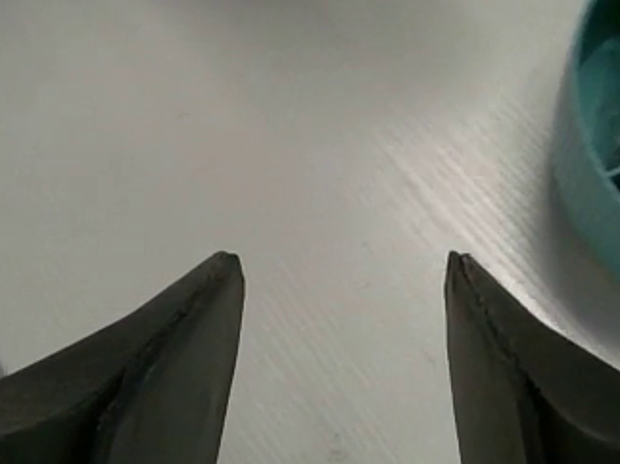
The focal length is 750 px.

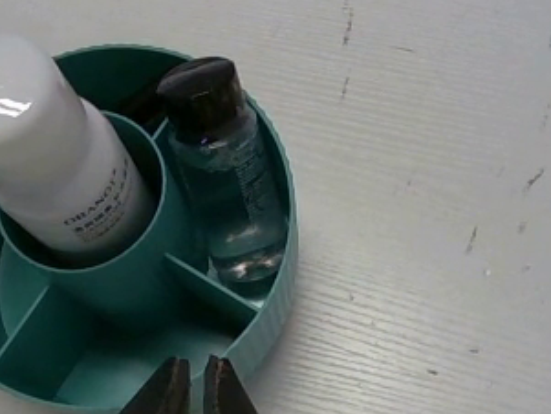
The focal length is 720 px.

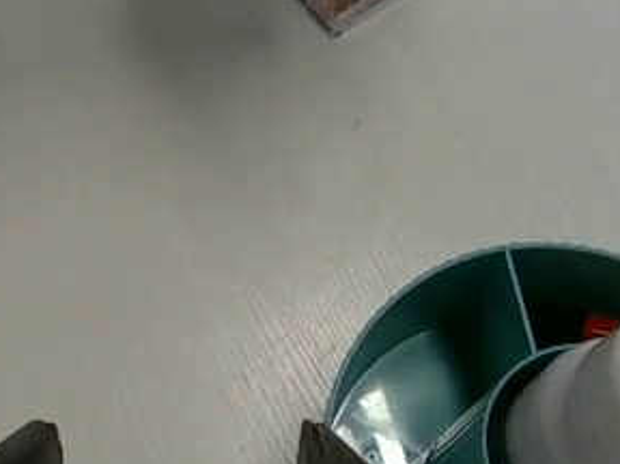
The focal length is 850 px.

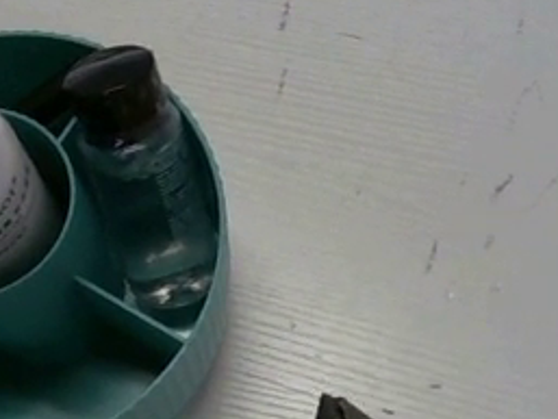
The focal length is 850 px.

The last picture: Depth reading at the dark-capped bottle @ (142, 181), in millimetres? 279 mm
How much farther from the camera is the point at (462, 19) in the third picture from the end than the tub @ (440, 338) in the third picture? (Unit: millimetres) 60 mm
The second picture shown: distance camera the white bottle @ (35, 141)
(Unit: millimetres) 191 mm
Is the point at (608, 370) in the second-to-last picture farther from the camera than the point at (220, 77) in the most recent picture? nope
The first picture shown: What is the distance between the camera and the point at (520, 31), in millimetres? 354 mm
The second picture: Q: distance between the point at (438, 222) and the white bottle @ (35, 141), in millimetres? 224 mm
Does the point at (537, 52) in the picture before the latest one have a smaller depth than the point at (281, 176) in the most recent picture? nope
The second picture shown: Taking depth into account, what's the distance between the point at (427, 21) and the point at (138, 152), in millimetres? 207 mm
